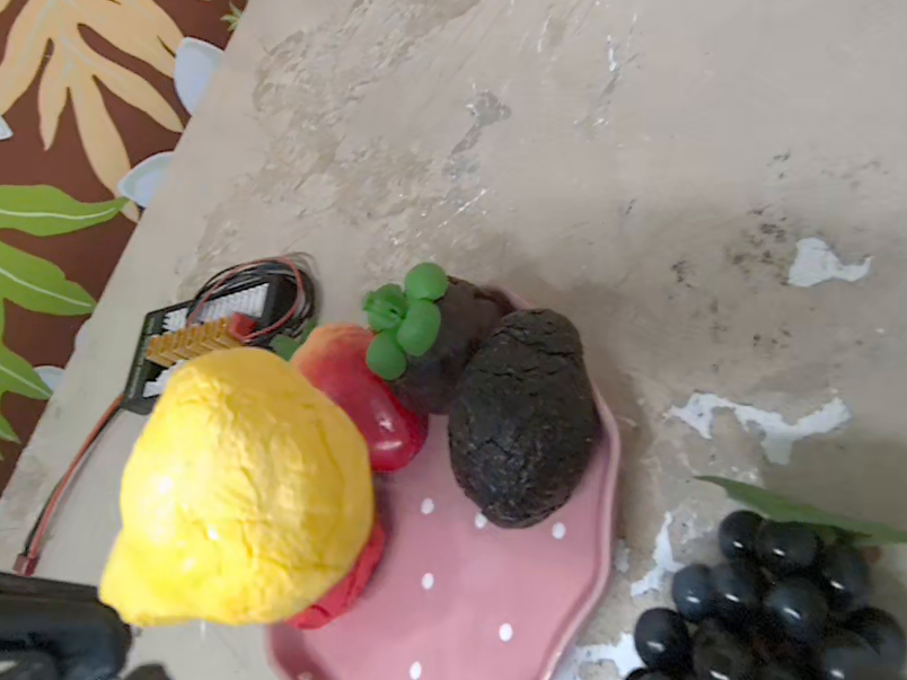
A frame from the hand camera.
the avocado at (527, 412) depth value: 28.1cm
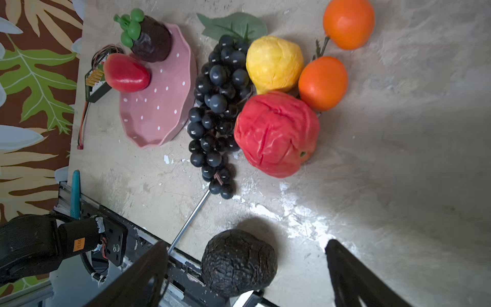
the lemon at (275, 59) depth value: 15.3cm
